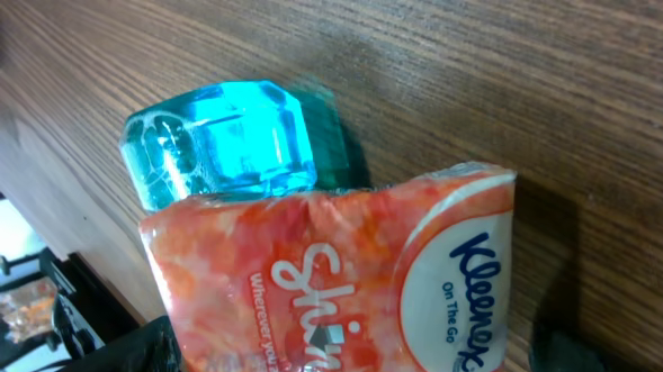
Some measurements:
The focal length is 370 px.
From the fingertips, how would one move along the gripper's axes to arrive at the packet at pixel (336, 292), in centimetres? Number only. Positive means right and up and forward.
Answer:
(-0.4, 2.6, -1.6)
